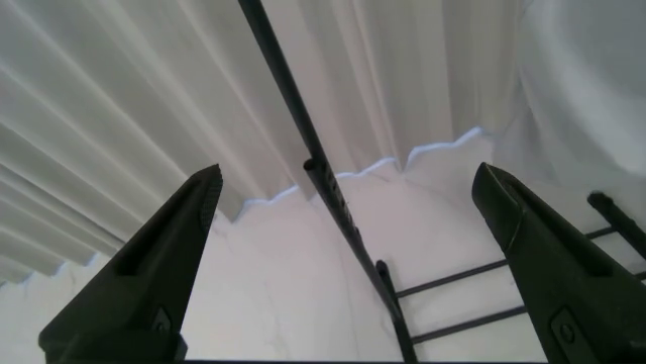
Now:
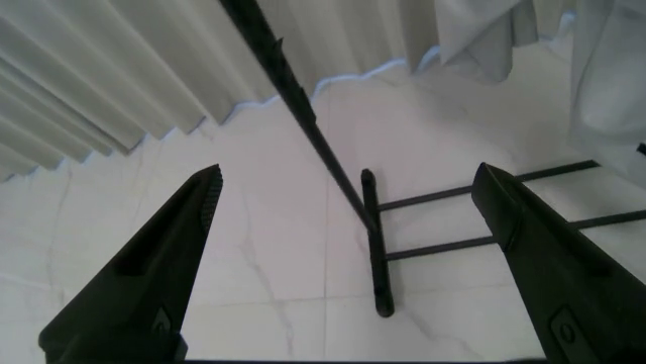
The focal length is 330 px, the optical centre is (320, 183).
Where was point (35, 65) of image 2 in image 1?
[61, 184]
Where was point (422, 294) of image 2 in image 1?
out of view
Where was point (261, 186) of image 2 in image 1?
[283, 280]
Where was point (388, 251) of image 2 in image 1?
[412, 334]
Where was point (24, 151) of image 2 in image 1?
[24, 259]
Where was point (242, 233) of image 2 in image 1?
[272, 328]
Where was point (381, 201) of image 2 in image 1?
[397, 289]
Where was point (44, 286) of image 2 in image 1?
out of view
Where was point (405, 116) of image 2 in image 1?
[403, 208]
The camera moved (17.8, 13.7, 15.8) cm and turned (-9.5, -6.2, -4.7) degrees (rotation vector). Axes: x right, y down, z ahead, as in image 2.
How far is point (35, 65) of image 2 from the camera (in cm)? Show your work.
In image 1: (61, 184)
Lens distortion: small
Corrected for the turn = (61, 184) rotated by (9.5, 6.2, 4.7) degrees = (113, 112)
Parallax in x = 113 - 35 = 78 px
Pixels from centre = 113 - 320 = -207 px
Depth = (focal length * move right - pixels from centre * move ahead) / parallax = (330 * 17.8 - (-207) * 15.8) / 78 = (5874 - (-3270.6)) / 78 = 9144.6 / 78 = 117.2 cm
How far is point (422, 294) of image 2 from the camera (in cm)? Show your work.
In image 1: out of view, so can't triangulate
Depth ≈ 76.9 cm
